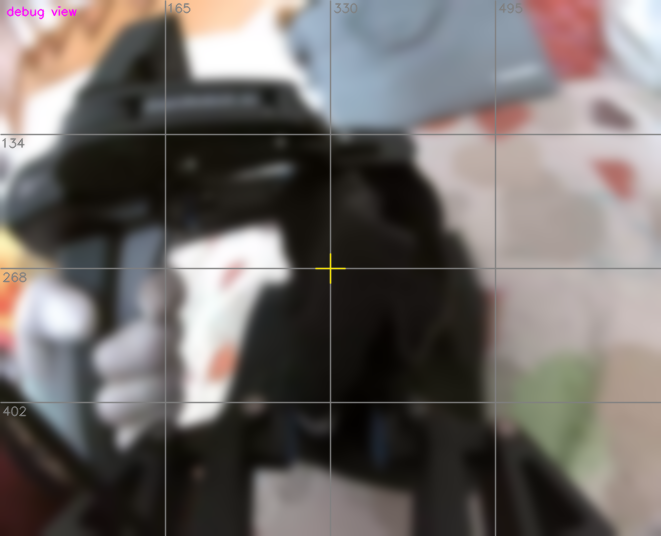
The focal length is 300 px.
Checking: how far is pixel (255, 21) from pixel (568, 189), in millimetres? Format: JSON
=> {"answer_mm": 594}
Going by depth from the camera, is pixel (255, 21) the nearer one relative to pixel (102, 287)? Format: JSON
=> {"answer": false}
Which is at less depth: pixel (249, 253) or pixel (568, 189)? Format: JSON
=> {"answer": "pixel (568, 189)"}
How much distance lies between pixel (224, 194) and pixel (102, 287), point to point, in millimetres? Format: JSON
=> {"answer_mm": 70}
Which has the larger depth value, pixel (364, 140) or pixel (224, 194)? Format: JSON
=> {"answer": "pixel (224, 194)"}
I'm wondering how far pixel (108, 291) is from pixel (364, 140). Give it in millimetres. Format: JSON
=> {"answer_mm": 116}
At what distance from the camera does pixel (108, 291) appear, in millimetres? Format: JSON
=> {"answer_mm": 93}
